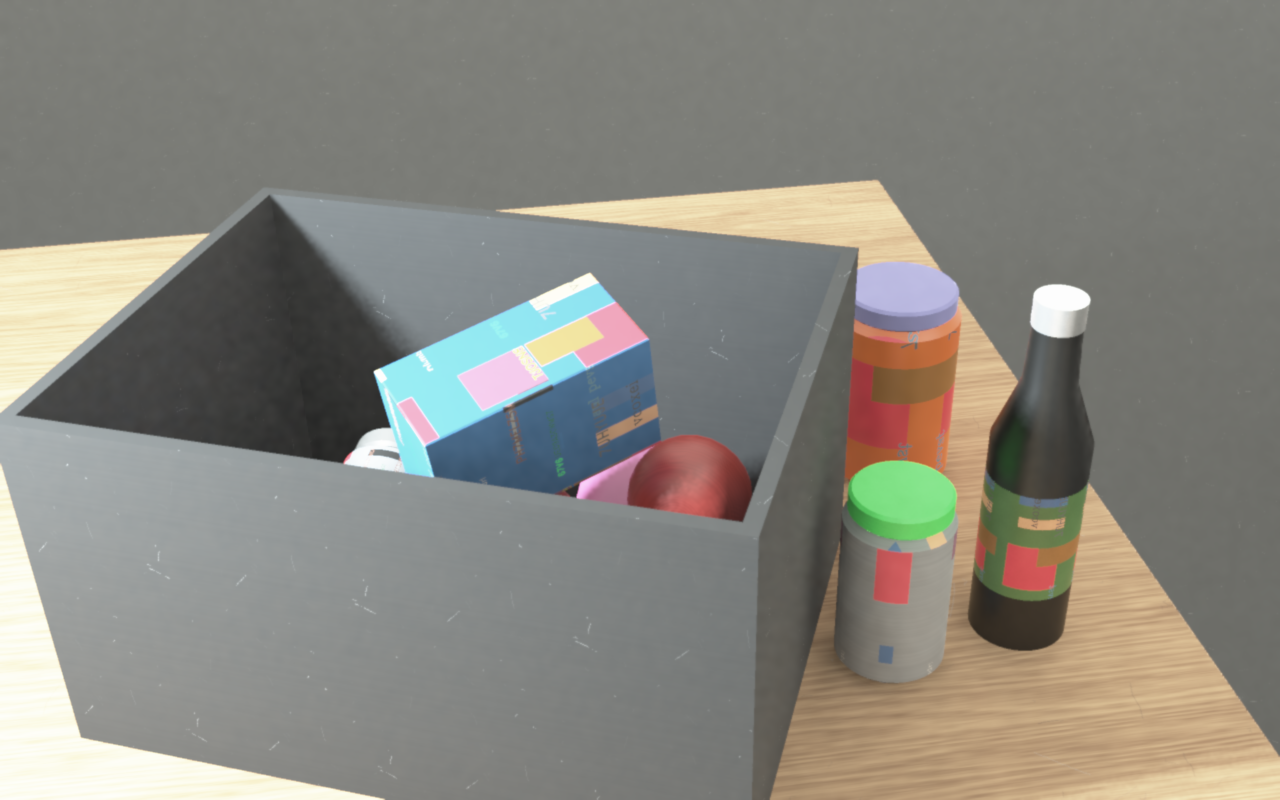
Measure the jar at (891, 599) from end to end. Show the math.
Physical size ≈ 13.4 cm
Endpoints: (883, 682), (905, 461)
Size in the image = sqrt((905 - 883)^2 + (682 - 461)^2) = 222 px
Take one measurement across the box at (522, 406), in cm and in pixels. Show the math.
Physical size ≈ 14.5 cm
Endpoints: (402, 461), (649, 349)
Size in the image = sqrt((649 - 402)^2 + (461 - 349)^2) = 271 px
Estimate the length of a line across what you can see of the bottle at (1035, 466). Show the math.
Physical size ≈ 5.9 cm
Endpoints: (986, 459), (1089, 475)
Size in the image = sqrt((1089 - 986)^2 + (475 - 459)^2) = 104 px
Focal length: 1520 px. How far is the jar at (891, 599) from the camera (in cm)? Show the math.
Depth = focal length * physical size / size in the image = 1520 * 13.4 / 222 = 91.7 cm
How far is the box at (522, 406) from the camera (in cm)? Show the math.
Depth = focal length * physical size / size in the image = 1520 * 14.5 / 271 = 81.3 cm
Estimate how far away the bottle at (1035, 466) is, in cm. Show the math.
Depth = focal length * physical size / size in the image = 1520 * 5.9 / 104 = 86.2 cm
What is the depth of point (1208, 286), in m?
2.943
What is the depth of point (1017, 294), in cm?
293.0
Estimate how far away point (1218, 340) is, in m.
2.766
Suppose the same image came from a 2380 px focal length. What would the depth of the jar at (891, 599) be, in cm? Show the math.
Depth = focal length * physical size / size in the image = 2380 * 13.4 / 222 = 143.7 cm
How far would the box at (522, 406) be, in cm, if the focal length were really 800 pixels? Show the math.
Depth = focal length * physical size / size in the image = 800 * 14.5 / 271 = 42.8 cm
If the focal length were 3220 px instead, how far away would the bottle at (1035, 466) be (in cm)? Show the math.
Depth = focal length * physical size / size in the image = 3220 * 5.9 / 104 = 182.7 cm
